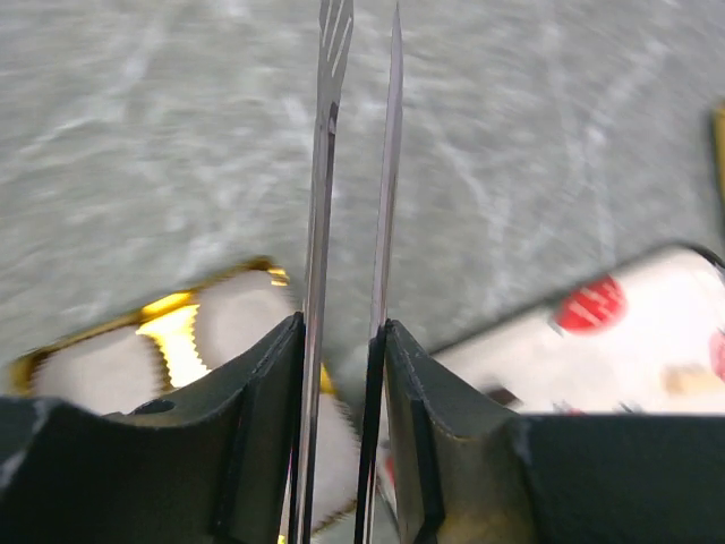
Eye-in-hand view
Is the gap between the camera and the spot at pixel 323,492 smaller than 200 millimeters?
No.
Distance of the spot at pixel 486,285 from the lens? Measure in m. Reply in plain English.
Relative to the camera, the spot at pixel 486,285 sits at a depth of 0.367 meters.
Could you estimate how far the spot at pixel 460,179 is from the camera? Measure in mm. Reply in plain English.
From where the picture was taken, the spot at pixel 460,179 is about 386 millimeters away.
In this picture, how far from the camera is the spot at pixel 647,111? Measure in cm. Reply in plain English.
Seen from the camera, the spot at pixel 647,111 lies at a depth of 43.8 centimeters.
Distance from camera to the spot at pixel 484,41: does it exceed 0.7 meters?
No.
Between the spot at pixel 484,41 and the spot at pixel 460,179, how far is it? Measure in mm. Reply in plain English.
distance from the spot at pixel 460,179 to the spot at pixel 484,41 is roughly 152 millimeters
